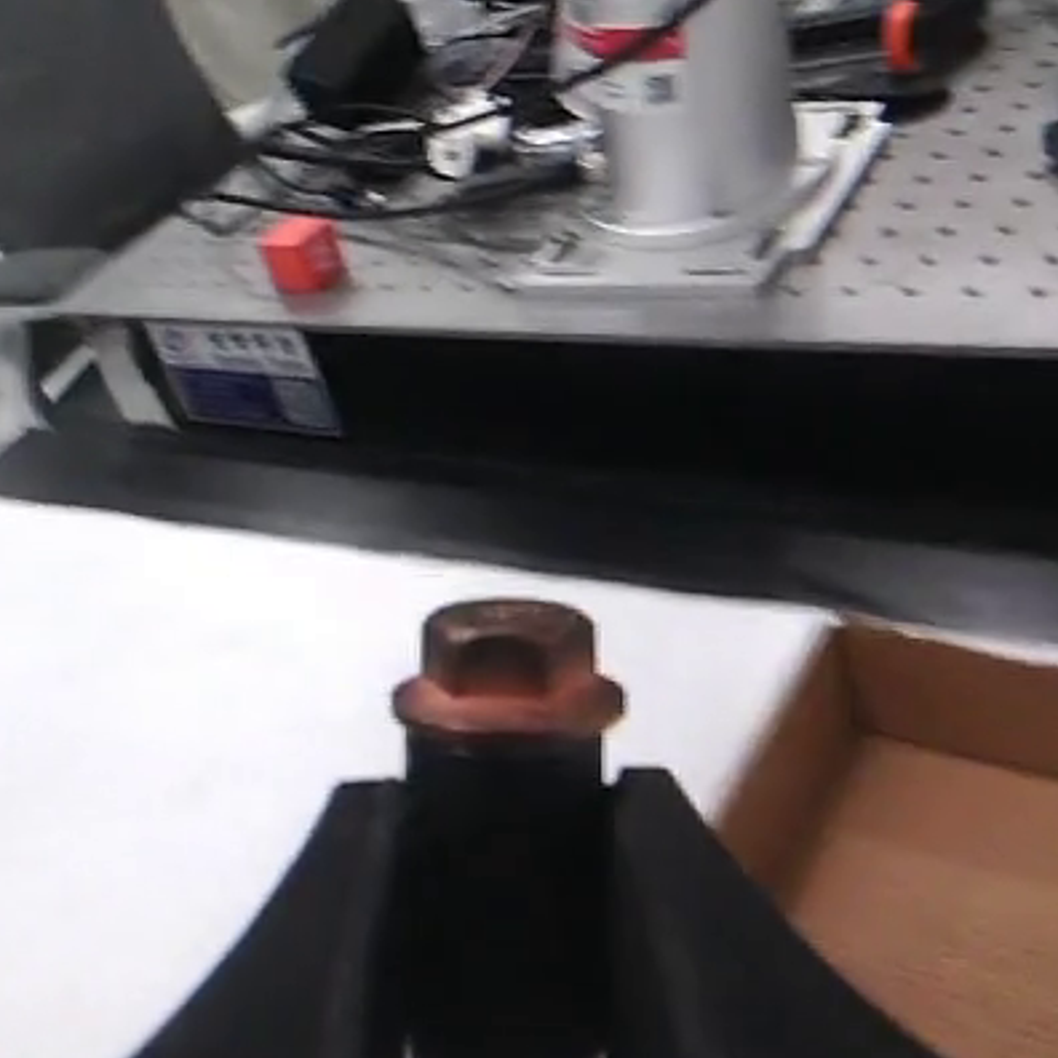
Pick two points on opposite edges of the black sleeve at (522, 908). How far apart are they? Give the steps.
Physical size ~ 1.7 cm
Edges: (396, 908), (605, 908)
Size in pixels = 605 - 396 = 209 px
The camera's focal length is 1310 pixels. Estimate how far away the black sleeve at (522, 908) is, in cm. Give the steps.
Distance = focal length * physical size / size in pixels = 1310 * 1.7 / 209 = 10.7 cm
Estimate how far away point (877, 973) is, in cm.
35.2
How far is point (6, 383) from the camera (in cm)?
141.2
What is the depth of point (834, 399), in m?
0.522
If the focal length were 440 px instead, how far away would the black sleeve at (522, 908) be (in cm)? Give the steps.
Distance = focal length * physical size / size in pixels = 440 * 1.7 / 209 = 3.6 cm
